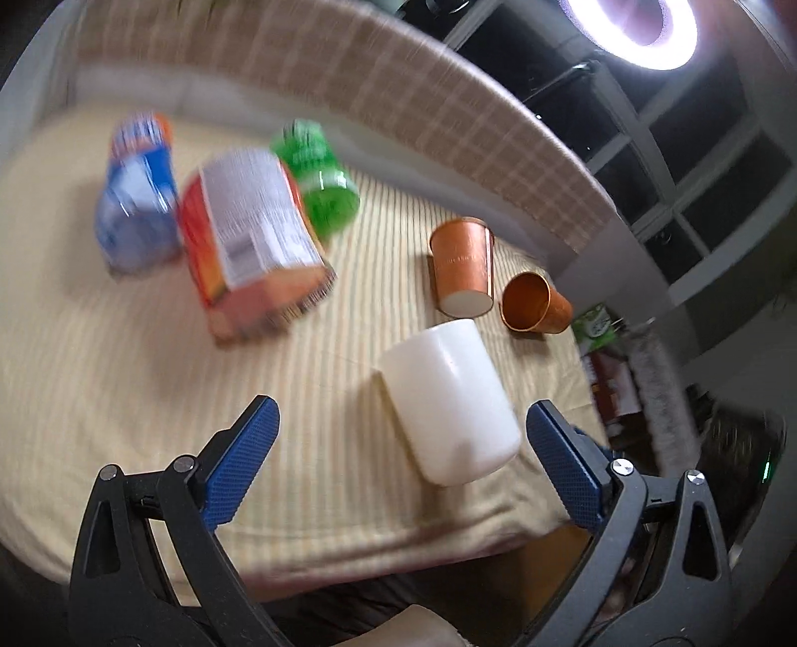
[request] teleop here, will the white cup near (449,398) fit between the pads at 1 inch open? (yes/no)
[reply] no
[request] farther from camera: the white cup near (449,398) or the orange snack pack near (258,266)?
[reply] the white cup
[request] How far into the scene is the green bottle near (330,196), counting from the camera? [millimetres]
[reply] 221 millimetres
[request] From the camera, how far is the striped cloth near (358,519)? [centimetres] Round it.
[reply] 16 centimetres
